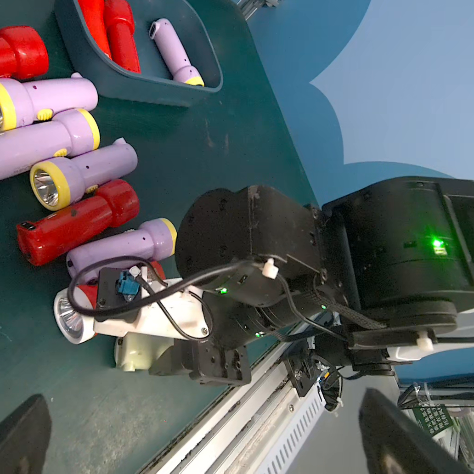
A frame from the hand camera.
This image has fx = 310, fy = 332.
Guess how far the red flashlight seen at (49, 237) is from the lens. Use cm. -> about 27.5 cm
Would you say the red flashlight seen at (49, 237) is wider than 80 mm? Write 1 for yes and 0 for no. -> 0
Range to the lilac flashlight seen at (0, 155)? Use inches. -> about 10.4 in
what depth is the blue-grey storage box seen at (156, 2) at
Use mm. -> about 486 mm
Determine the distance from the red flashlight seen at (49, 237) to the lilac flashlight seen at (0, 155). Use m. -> about 0.077 m
